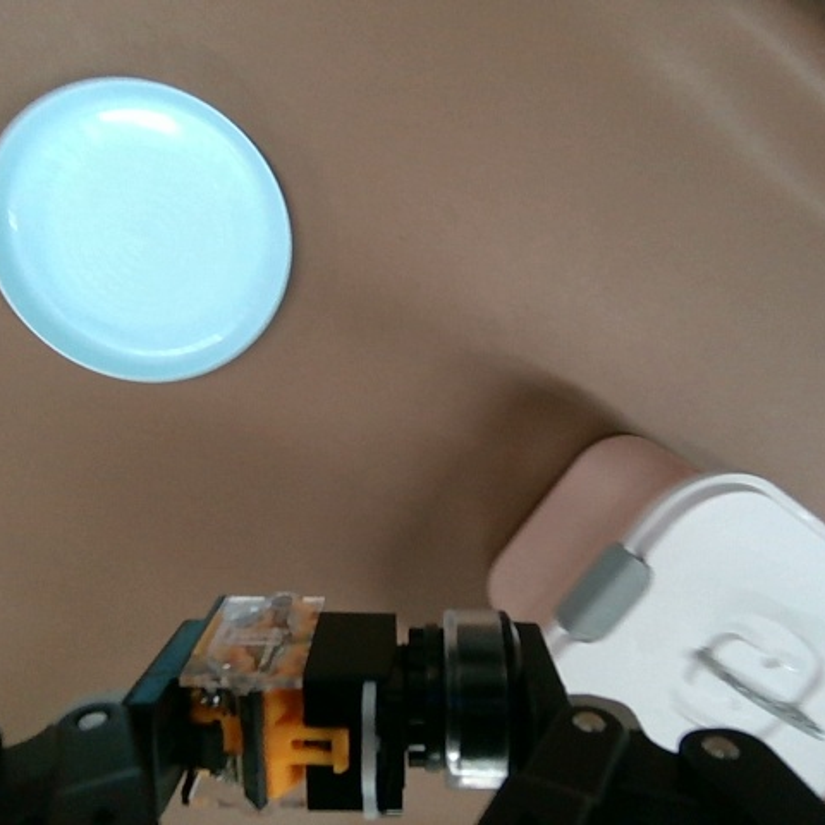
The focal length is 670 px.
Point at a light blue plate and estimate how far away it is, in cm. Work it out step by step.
Position in the image: (133, 215)
Opposite edges: (33, 331), (236, 128)
Size in pixels = sqrt((236 - 33)**2 + (331 - 128)**2) = 287 px
Physical size ~ 18.4 cm
Depth = focal length * physical size / size in pixels = 670 * 18.4 / 287 = 43.0 cm
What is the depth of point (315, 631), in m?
0.134
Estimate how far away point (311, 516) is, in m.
0.533
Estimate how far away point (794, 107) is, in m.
0.493
